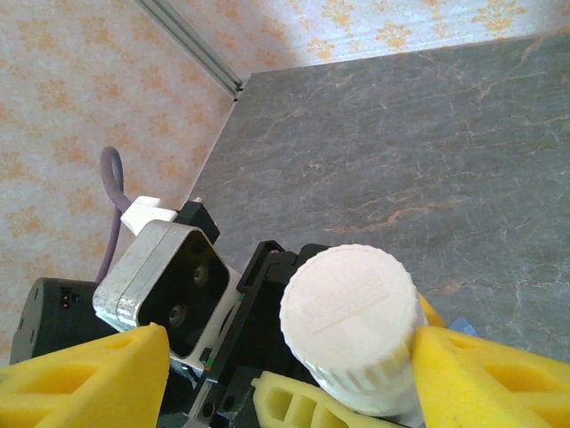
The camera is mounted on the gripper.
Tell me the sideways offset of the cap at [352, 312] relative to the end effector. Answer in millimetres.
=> right by 17
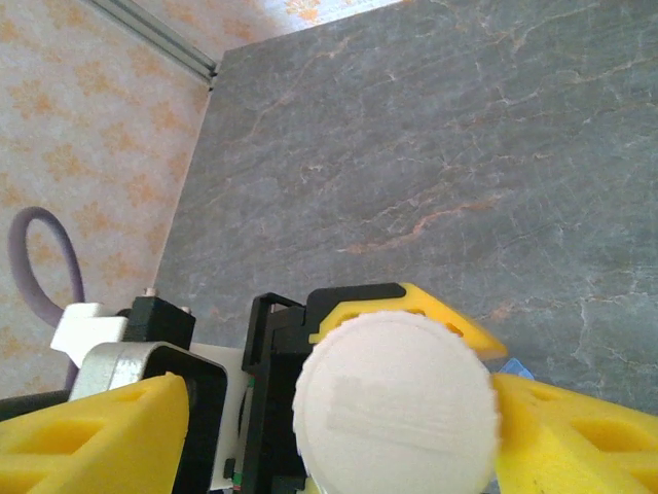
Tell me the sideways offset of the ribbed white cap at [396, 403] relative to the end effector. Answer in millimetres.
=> right by 11
